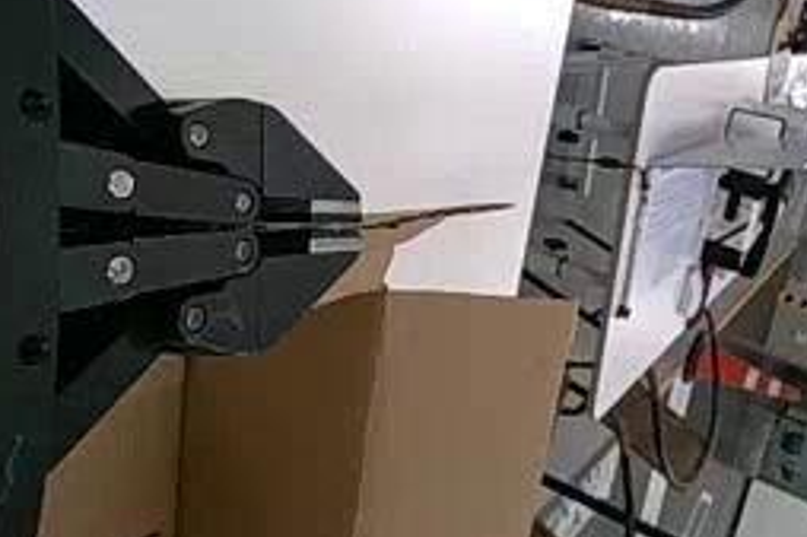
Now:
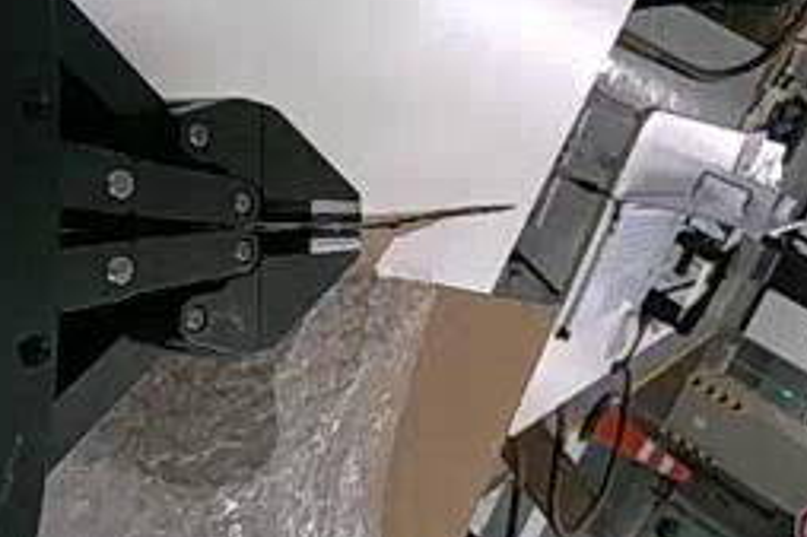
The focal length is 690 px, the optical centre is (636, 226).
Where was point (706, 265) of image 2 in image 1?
[756, 204]
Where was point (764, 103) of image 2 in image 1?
[791, 6]
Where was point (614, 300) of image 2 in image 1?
[669, 261]
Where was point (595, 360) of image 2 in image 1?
[666, 324]
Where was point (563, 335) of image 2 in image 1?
[623, 313]
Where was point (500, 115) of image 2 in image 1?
[458, 156]
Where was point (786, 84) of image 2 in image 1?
out of view
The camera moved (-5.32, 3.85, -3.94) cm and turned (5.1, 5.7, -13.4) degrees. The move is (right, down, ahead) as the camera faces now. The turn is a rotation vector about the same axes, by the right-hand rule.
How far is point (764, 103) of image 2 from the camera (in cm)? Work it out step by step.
Match in image 1: (791, 6)
Lens distortion: small
Without the rotation = (791, 6) rotated by (-5.1, -5.7, 13.4) degrees = (756, 107)
Shift in x = 756 - 764 = -8 px, too small to triangulate
Estimated depth ~ 472.2 cm
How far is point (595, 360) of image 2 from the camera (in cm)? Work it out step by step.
Match in image 1: (666, 324)
Lens distortion: small
Without the rotation = (666, 324) rotated by (-5.1, -5.7, 13.4) degrees = (567, 384)
Shift in x = 567 - 595 = -28 px
Pixels from centre = 567 - 636 = -69 px
Depth = (focal length * move right - pixels from centre * move ahead) / shift = (690 * (-5.32) - (-69) * (-3.94)) / (-28) = (-3670.8 - 271.86) / (-28) = -3942.66 / (-28) = 140.8 cm
